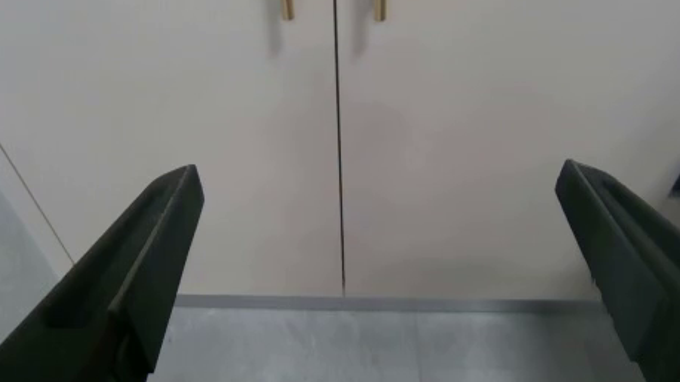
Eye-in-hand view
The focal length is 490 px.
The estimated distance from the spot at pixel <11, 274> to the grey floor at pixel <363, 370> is 53.8cm.
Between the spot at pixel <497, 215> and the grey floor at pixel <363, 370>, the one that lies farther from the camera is the grey floor at pixel <363, 370>.
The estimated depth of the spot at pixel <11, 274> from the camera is 68.6cm.
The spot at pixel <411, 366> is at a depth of 76.7cm.
